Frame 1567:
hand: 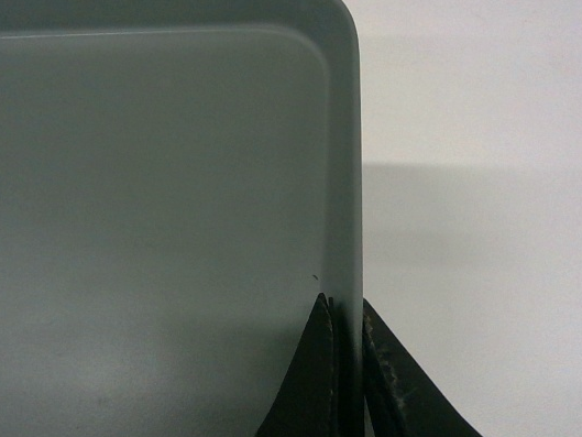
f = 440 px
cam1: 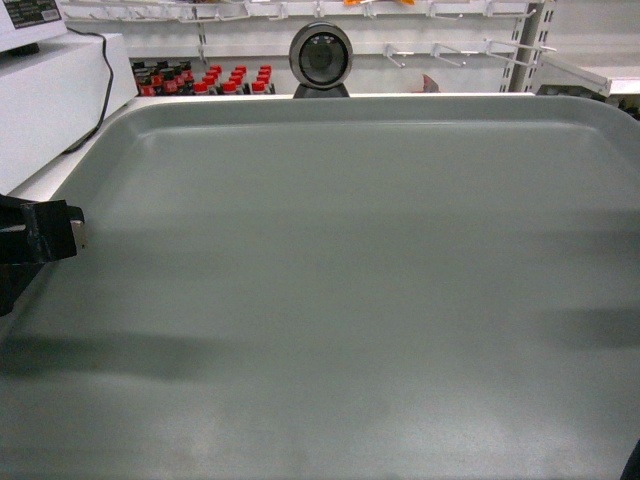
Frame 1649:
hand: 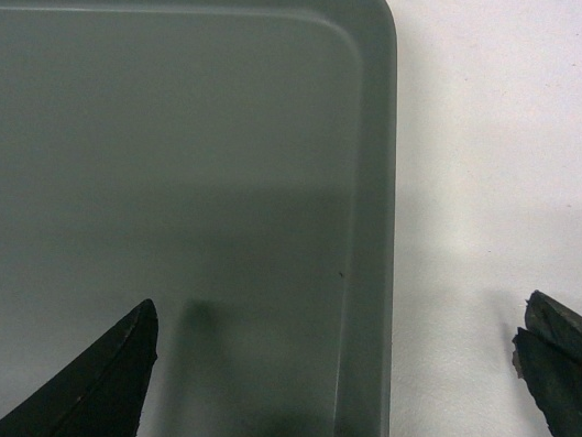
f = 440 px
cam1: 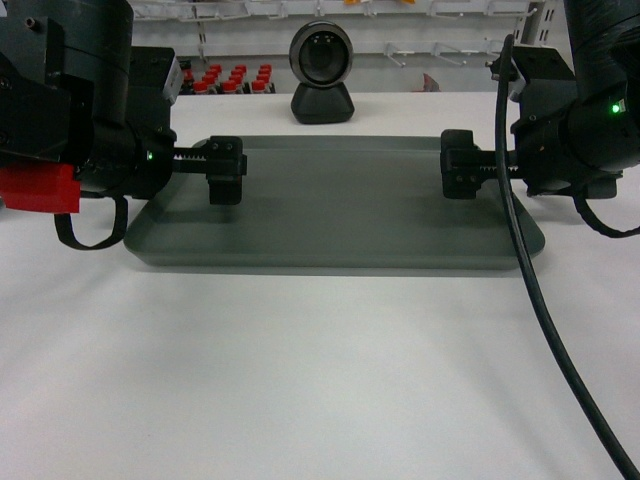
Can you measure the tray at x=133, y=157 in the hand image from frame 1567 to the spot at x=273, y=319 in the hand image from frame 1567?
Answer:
66 mm.
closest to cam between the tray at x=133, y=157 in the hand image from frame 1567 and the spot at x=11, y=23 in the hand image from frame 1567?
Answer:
The tray at x=133, y=157 in the hand image from frame 1567.
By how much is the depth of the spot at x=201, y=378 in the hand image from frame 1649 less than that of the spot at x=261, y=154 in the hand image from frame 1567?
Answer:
24 mm.
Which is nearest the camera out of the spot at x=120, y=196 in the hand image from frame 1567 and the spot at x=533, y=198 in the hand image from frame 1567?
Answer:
The spot at x=120, y=196 in the hand image from frame 1567.
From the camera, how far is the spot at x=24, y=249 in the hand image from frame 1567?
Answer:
121 mm.
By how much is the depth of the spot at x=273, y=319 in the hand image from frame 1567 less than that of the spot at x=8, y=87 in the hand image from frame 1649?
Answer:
36 mm.
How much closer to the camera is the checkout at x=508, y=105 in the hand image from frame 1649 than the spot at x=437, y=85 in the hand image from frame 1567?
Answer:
157 mm.
